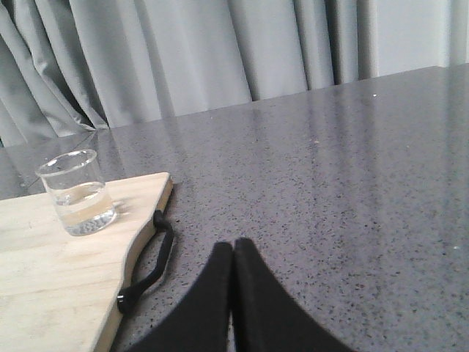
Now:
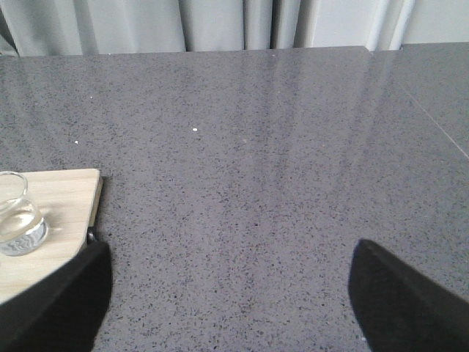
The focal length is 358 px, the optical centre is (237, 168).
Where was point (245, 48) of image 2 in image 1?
[310, 89]
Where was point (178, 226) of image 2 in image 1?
[249, 207]
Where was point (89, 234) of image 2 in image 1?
[156, 215]
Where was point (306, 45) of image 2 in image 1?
[372, 76]
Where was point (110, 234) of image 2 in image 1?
[178, 220]
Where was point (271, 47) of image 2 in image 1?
[336, 84]
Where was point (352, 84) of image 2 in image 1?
[430, 90]
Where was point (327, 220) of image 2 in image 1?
[429, 183]
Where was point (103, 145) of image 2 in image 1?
[175, 165]
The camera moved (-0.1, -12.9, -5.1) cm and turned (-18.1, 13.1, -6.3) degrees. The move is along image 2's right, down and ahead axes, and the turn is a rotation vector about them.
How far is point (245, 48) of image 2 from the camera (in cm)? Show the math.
In image 1: (310, 89)
Lens distortion: small
Corrected for the turn = (310, 89) rotated by (18.1, -13.1, 6.3) degrees = (246, -34)
Parallax in y = -34 - 48 = -82 px
Pixels from centre = -34 - 168 = -202 px
Depth = (focal length * move down - pixels from centre * move ahead) / parallax = (358 * (-12.9) - (-202) * (-5.1)) / (-82) = (-4618.2 - 1030.2) / (-82) = -5648.4 / (-82) = 68.9 cm
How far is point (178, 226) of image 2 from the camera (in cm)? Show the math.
In image 1: (249, 207)
Lens distortion: small
Corrected for the turn = (249, 207) rotated by (18.1, -13.1, 6.3) degrees = (167, 88)
Parallax in y = 88 - 226 = -138 px
Pixels from centre = 88 - 168 = -80 px
Depth = (focal length * move down - pixels from centre * move ahead) / parallax = (358 * (-12.9) - (-80) * (-5.1)) / (-138) = (-4618.2 - 408) / (-138) = -5026.2 / (-138) = 36.4 cm
